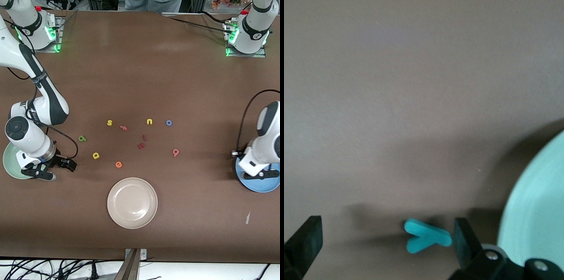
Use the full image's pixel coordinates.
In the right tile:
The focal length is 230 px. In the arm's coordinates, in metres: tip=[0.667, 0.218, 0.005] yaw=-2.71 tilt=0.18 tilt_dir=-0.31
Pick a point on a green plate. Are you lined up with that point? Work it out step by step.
Green plate: at (555, 210)
Spot straight below the gripper: (392, 219)
Gap right in the picture: about 0.113 m
Gap up in the picture: about 0.012 m
Picture right, in the arm's axes = (cos(yaw), sin(yaw)) = (cos(-2.71), sin(-2.71)) = (-0.908, -0.418)
Picture up, in the arm's axes = (-sin(yaw), cos(yaw)) = (0.418, -0.908)
Move = gap right * picture right + gap up * picture up = 0.113 * (-0.908, -0.418) + 0.012 * (0.418, -0.908) = (-0.098, -0.058) m
Goal = tip + move = (0.667, 0.218) + (-0.098, -0.058) = (0.569, 0.160) m
Length of the move = sqrt((-0.098)^2 + (-0.058)^2) = 0.114 m
Lined up (within 0.02 m)? 0.114 >= 0.02, so no
